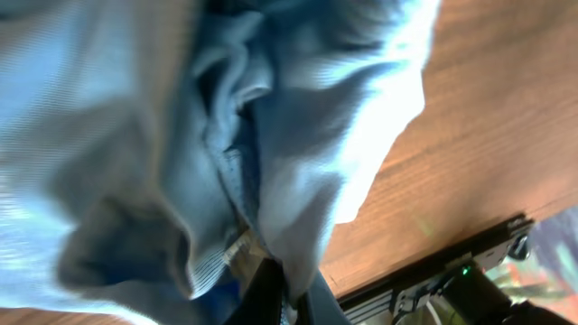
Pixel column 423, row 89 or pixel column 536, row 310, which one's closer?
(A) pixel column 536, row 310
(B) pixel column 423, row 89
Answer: (B)
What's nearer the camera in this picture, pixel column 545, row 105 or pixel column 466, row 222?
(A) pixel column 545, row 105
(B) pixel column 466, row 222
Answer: (A)
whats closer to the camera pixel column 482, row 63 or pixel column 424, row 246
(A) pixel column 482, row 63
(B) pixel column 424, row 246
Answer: (A)
